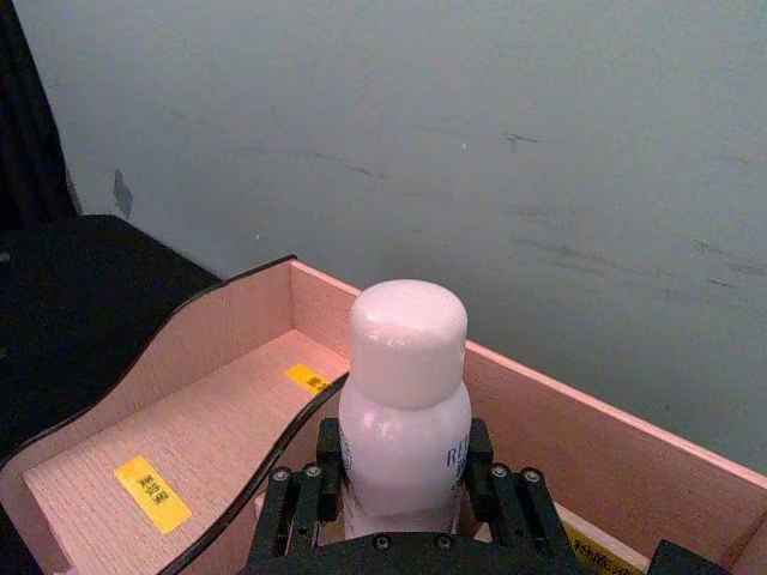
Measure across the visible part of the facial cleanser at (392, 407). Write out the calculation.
Real size ≈ 3.9 cm
Opposite edges: (338, 410), (470, 404)
Size in pixels = sqrt((470 - 338)^2 + (410 - 404)^2) = 132 px
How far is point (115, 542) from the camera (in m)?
0.198
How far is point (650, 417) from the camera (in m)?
0.281
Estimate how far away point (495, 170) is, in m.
0.287
